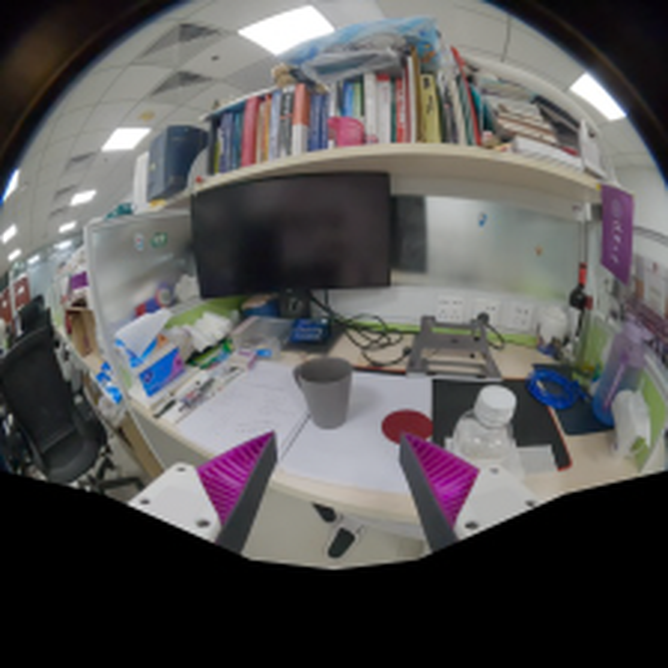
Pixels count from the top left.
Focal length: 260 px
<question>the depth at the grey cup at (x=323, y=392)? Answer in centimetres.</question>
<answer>The depth is 36.8 centimetres.</answer>
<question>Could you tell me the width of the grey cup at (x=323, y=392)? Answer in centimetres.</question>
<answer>Close to 7.1 centimetres.</answer>
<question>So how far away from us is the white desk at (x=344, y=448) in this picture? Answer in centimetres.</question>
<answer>Maybe 37.3 centimetres.</answer>
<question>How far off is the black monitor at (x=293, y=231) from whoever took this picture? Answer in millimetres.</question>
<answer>637 millimetres.</answer>
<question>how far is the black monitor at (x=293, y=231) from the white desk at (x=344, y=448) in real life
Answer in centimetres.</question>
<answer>Best guess: 52.9 centimetres.</answer>
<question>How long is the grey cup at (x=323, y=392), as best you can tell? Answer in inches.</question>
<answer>About 4.7 inches.</answer>
